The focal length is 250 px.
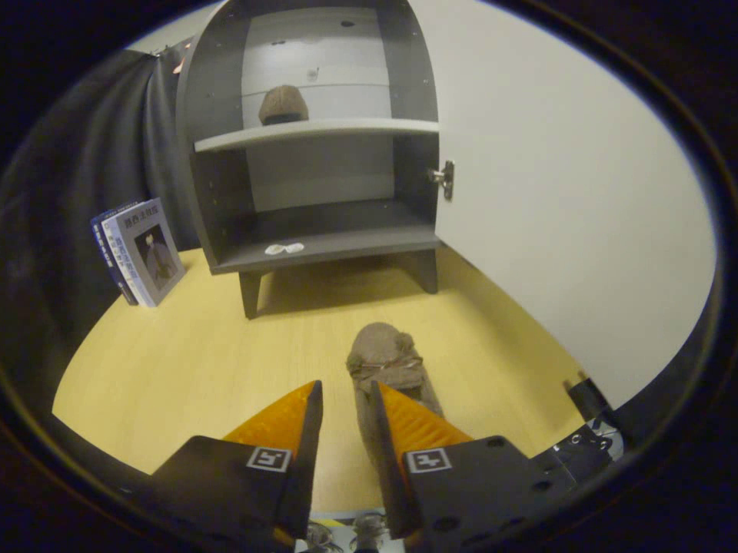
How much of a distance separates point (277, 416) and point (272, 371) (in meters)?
0.23

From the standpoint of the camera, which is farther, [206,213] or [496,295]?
[496,295]

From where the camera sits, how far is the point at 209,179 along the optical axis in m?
0.28

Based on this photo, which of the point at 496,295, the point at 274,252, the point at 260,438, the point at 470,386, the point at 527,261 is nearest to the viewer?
the point at 260,438

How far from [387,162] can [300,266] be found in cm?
34.8

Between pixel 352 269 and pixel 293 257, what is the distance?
0.682ft

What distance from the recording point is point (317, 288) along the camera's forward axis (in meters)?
0.47

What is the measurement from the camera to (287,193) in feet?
1.74

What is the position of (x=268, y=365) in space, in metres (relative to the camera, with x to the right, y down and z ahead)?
(-0.137, 0.141, 0.307)

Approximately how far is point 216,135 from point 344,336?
420 millimetres

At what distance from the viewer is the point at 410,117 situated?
395 mm

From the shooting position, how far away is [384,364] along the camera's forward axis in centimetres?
23.1

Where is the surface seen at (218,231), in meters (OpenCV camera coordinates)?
(-0.216, -0.077, 0.314)

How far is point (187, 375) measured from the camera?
10.71 inches

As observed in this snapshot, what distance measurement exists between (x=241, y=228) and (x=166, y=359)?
0.30 m

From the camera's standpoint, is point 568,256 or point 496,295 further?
point 496,295

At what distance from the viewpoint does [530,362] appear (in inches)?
11.56

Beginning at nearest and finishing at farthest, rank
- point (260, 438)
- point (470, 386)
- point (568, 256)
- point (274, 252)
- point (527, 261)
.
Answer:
point (260, 438) < point (568, 256) < point (527, 261) < point (470, 386) < point (274, 252)

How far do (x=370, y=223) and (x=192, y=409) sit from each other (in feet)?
1.47

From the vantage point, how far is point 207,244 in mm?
287

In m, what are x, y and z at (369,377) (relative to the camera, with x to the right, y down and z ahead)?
(0.001, 0.112, 0.225)

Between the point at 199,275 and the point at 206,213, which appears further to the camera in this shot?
the point at 199,275

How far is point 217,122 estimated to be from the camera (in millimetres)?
277
